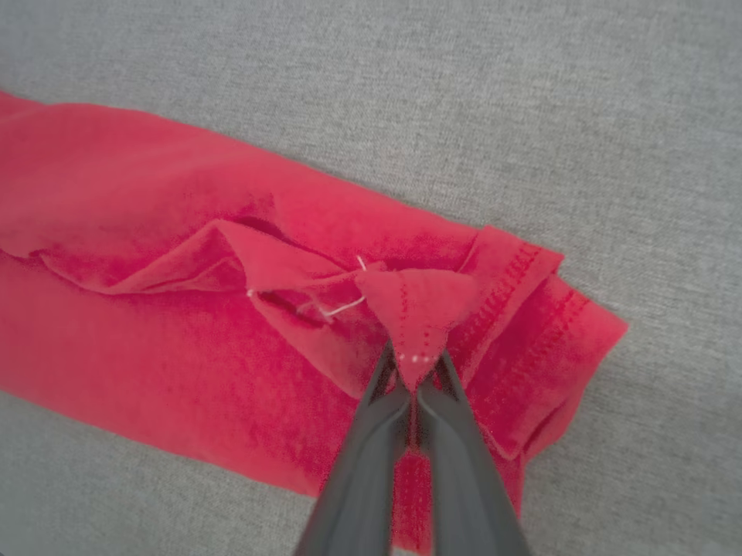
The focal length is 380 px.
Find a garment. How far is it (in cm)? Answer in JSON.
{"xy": [176, 290], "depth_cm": 14.3}
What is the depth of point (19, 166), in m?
0.162
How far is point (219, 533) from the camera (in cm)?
14.3
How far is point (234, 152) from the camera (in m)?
0.137
